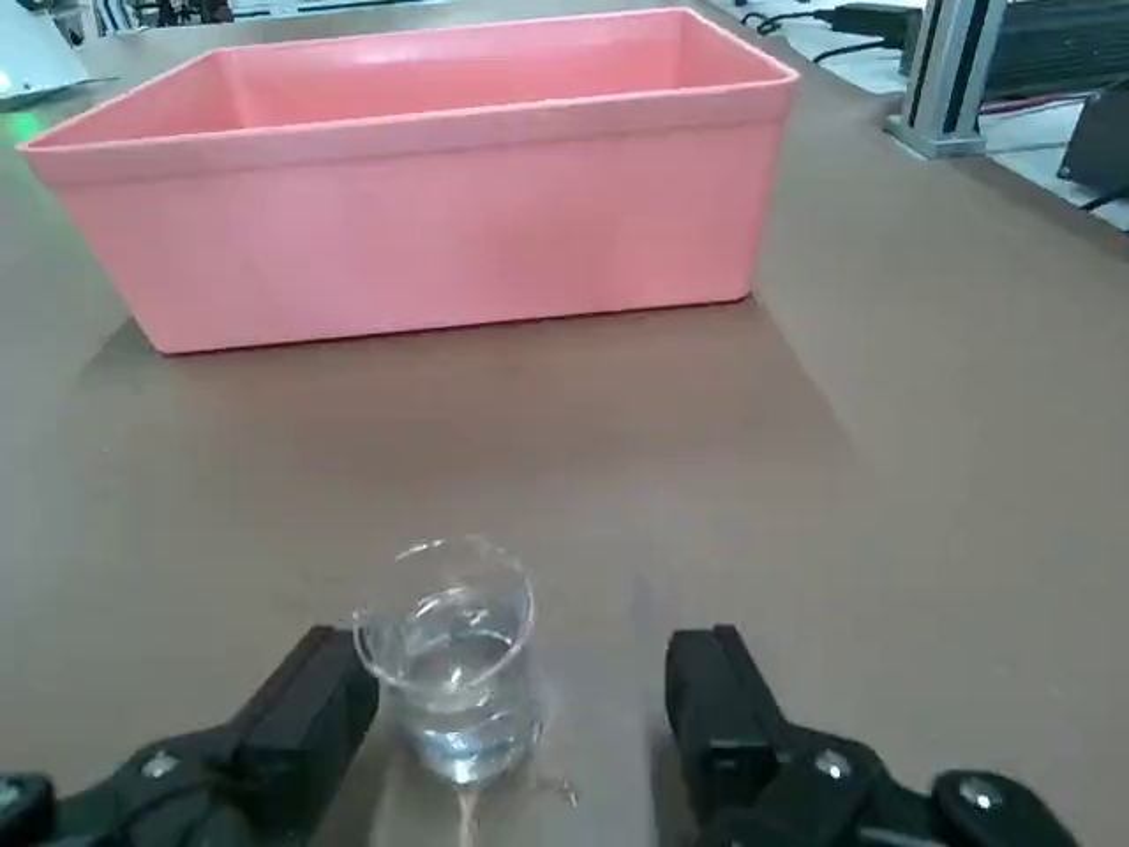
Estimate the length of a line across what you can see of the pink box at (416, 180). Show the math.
Real size: about 30.0 cm
Opposite edges: (68, 213), (776, 146)
Size in pixels = sqrt((776 - 68)^2 + (213 - 146)^2) = 711 px
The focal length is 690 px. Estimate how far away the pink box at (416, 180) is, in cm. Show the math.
Depth = focal length * real size / size in pixels = 690 * 30.0 / 711 = 29.1 cm
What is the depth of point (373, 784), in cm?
16.6
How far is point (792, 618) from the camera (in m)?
0.196
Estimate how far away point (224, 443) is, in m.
0.278
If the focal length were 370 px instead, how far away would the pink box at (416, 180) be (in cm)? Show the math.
Depth = focal length * real size / size in pixels = 370 * 30.0 / 711 = 15.6 cm
